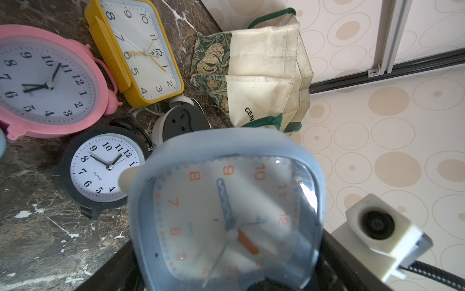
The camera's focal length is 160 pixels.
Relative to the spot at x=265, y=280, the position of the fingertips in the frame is higher.
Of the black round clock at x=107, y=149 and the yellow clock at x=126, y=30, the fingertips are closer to the black round clock.
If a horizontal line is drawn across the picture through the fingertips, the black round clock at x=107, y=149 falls above it.
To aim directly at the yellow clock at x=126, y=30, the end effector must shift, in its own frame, up.
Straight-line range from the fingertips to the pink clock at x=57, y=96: 242 millimeters.
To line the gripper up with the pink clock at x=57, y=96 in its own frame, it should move 199 millimeters left and 51 millimeters up.
